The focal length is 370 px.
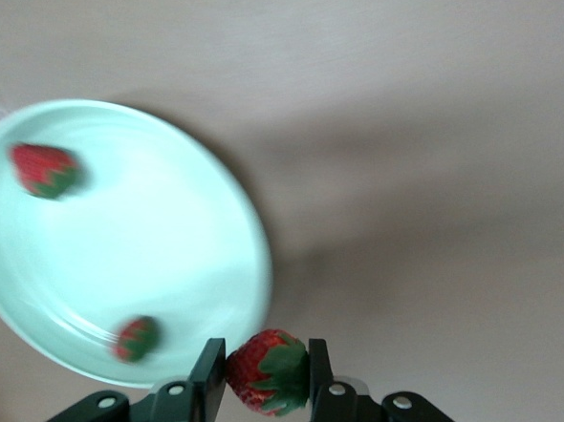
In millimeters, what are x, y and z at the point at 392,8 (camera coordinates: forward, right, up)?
(195, 58, 107)

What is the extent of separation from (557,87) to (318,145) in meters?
0.131

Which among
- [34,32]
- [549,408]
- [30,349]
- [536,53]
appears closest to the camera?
[536,53]

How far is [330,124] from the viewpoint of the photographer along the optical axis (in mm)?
218

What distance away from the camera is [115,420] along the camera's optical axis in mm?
104

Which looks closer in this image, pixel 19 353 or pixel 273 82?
pixel 273 82

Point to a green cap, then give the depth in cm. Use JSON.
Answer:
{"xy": [266, 370], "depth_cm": 14.0}

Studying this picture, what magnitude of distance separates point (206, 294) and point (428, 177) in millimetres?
164

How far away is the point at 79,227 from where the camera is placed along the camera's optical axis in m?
0.256

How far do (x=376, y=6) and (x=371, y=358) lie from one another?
8.87 inches

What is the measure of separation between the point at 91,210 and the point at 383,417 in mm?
223

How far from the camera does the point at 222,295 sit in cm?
25.0

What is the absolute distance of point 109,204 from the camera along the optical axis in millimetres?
248

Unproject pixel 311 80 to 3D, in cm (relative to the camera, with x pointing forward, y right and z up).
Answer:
(21.2, 1.7, 7.4)

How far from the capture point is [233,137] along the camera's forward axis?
227mm

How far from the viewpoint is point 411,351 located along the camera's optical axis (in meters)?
0.257

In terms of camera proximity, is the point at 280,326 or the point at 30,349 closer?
the point at 280,326

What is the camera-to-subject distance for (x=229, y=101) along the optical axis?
8.70 inches
